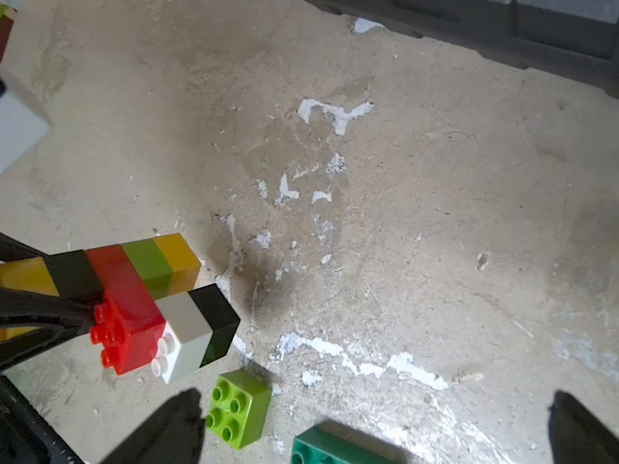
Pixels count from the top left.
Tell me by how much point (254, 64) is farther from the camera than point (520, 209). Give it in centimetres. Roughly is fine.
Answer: 12
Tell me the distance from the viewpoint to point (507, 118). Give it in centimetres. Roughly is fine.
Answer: 20
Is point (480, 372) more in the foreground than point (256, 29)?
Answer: yes
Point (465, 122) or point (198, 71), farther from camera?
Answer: point (198, 71)
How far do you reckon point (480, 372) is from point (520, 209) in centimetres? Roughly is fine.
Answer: 8
